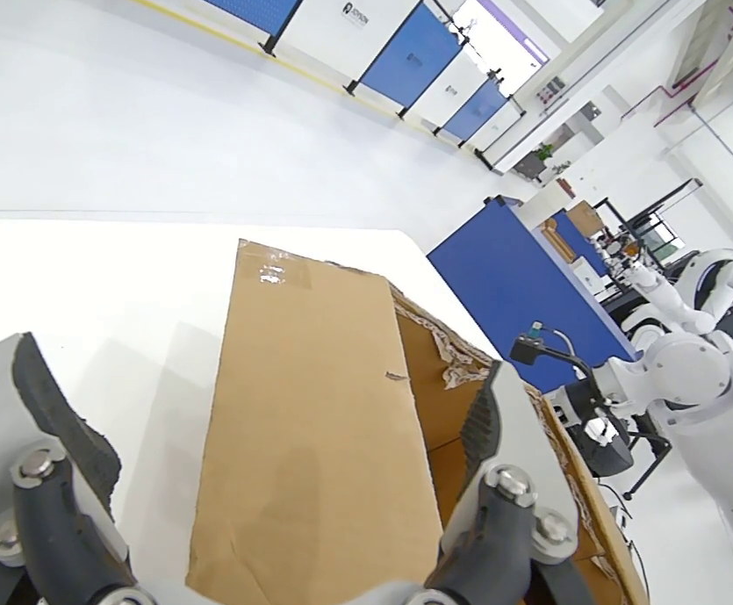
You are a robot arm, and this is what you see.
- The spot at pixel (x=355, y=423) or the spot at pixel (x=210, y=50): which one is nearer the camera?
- The spot at pixel (x=355, y=423) is closer.
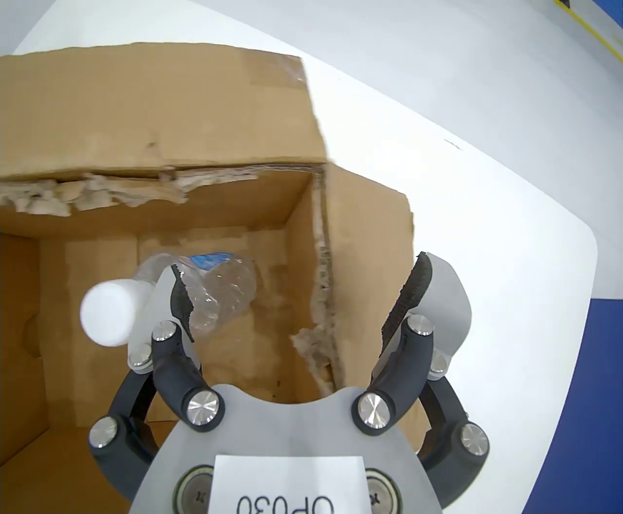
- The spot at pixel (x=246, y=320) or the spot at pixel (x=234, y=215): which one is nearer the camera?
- The spot at pixel (x=234, y=215) is closer.
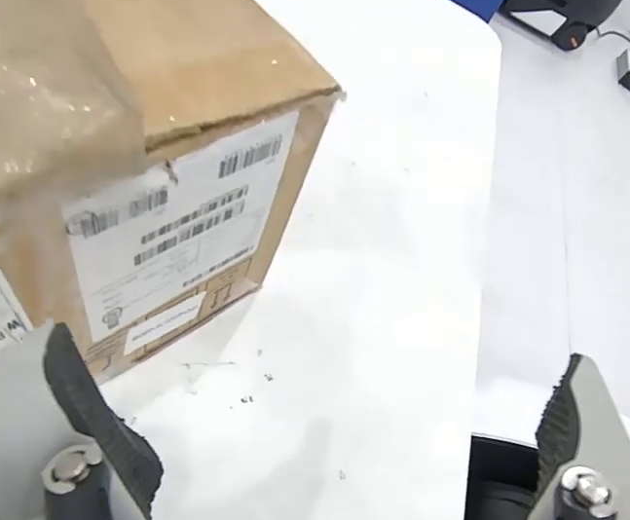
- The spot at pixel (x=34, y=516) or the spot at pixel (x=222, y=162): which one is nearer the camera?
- The spot at pixel (x=34, y=516) is closer.
